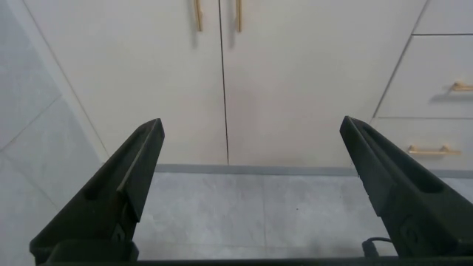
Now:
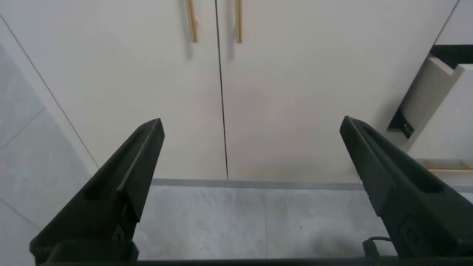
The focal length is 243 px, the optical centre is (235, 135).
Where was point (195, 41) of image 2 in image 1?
[200, 30]
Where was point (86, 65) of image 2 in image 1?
[100, 53]
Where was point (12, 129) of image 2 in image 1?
[33, 112]
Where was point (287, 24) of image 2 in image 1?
[282, 15]
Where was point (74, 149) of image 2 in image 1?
[85, 135]
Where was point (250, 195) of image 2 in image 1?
[249, 181]
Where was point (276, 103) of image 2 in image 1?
[273, 90]
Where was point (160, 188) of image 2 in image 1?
[164, 174]
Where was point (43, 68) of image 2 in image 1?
[61, 56]
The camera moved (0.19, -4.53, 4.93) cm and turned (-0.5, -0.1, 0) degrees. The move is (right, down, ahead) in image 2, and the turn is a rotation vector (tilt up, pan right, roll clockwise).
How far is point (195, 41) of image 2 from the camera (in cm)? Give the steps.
Match in image 1: (200, 30)
Lens distortion: small
With the camera's turn undone = (200, 30) rotated by (0.5, 0.1, 0) degrees = (200, 28)
Disparity in y = 28 - 41 = -13 px
Pixels from centre = 28 - 135 = -107 px
Depth = (focal length * move down - pixels from centre * move ahead) / disparity = (243 * (-4.53) - (-107) * 4.93) / (-13) = (-1100.79 - (-527.51)) / (-13) = -573.28 / (-13) = 44.1 cm
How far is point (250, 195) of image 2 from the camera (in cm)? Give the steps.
Match in image 1: (249, 181)
Lens distortion: small
With the camera's turn undone = (249, 181) rotated by (0.5, 0.1, 0) degrees = (249, 179)
Disparity in y = 179 - 195 = -16 px
Pixels from centre = 179 - 135 = 44 px
Depth = (focal length * move down - pixels from centre * move ahead) / disparity = (243 * (-4.53) - 44 * 4.93) / (-16) = (-1100.79 - 216.92) / (-16) = -1317.71 / (-16) = 82.4 cm
